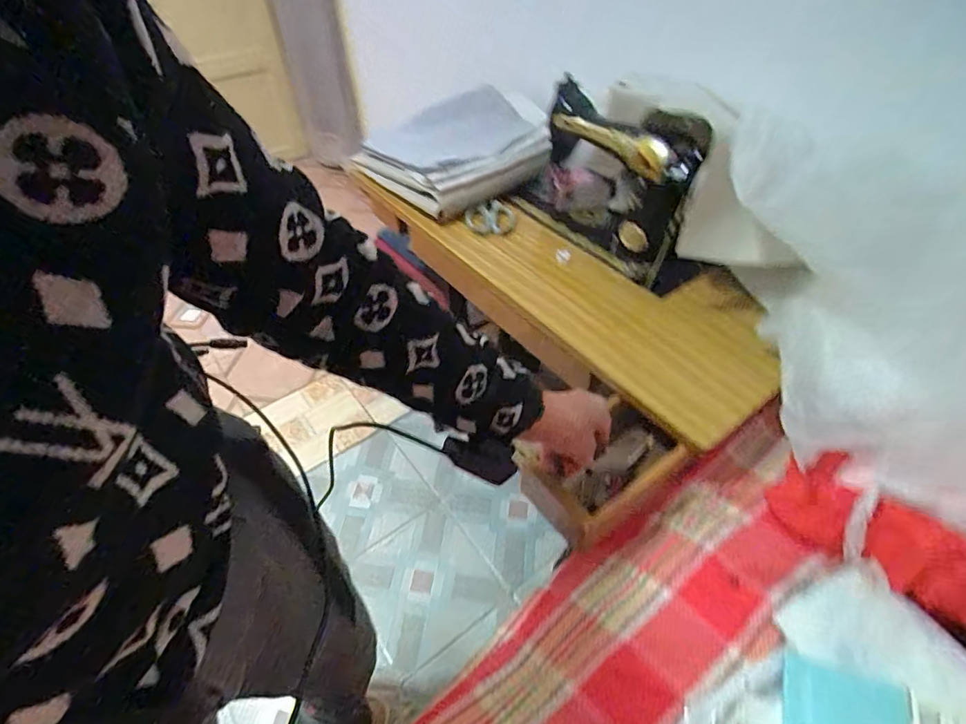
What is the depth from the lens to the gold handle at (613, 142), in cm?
76.0
